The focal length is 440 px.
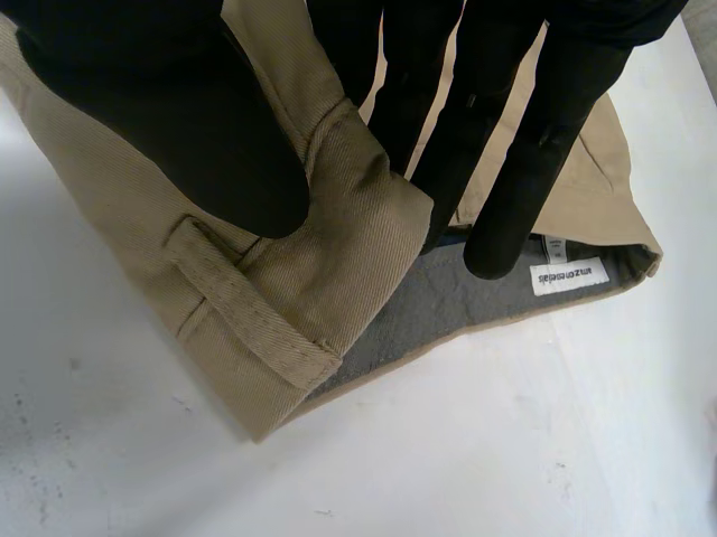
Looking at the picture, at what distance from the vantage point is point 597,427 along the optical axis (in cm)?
25.4

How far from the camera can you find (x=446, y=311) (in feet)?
0.686

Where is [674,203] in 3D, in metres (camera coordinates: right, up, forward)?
(0.296, 0.057, 0.404)

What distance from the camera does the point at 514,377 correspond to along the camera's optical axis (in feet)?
0.741

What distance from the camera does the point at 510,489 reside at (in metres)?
0.205

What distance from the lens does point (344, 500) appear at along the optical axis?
0.160 metres

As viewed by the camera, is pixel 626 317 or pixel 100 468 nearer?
pixel 100 468

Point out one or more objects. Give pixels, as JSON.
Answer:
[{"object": "waistband", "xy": [280, 301]}]

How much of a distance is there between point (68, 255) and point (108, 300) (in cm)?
1.8

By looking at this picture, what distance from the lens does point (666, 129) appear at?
44.1 cm

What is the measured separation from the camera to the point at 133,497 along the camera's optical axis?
4.99 inches

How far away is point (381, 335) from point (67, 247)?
11.7 centimetres

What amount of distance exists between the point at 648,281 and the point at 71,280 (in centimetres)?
36.9

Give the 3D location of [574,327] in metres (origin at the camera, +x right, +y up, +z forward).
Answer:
(0.133, -0.038, 0.265)

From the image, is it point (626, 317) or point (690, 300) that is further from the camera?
point (690, 300)

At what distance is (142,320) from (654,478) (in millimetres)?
312

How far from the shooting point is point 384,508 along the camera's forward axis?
0.168m

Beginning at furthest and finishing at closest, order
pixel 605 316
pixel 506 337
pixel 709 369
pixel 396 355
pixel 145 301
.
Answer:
pixel 709 369
pixel 605 316
pixel 506 337
pixel 396 355
pixel 145 301
